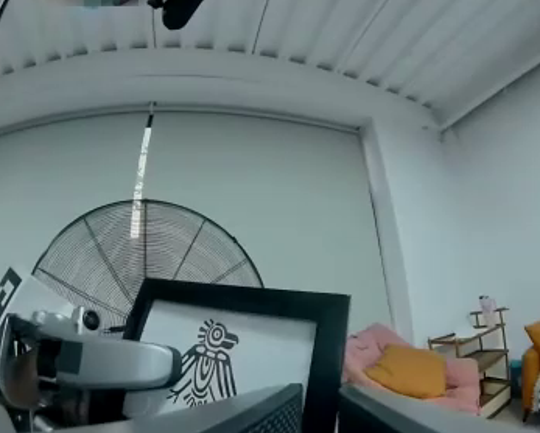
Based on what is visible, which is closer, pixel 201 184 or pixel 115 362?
pixel 115 362

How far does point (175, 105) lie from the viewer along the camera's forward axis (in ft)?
6.012

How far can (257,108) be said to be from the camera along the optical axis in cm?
195.6

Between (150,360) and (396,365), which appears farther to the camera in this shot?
(396,365)

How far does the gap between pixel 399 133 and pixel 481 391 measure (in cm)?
238.8

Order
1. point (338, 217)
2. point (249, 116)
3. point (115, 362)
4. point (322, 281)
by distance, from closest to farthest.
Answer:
1. point (115, 362)
2. point (322, 281)
3. point (338, 217)
4. point (249, 116)

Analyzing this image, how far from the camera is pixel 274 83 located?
1783mm

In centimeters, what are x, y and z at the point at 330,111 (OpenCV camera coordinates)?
(48.5, -92.1, 198.4)

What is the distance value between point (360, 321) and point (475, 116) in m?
2.384

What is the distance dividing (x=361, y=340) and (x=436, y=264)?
37.37 inches

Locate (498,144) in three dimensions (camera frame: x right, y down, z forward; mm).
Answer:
(2034, -823, 1590)

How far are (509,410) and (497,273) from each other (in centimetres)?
119.2

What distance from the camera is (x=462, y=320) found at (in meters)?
1.379

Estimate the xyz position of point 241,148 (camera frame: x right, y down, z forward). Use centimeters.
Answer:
(-21.1, -49.9, 180.1)

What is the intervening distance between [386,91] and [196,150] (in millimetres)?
1812

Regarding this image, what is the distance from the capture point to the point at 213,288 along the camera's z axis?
136 mm

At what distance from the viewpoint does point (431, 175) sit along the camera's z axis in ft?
6.317

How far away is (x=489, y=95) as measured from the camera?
1593 millimetres

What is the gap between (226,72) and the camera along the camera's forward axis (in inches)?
68.03

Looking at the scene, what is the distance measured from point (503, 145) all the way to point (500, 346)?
6.040ft

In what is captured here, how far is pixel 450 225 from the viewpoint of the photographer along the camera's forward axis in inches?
68.48

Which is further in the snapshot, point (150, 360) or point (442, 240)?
point (442, 240)

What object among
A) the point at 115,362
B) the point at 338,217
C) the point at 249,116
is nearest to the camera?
the point at 115,362
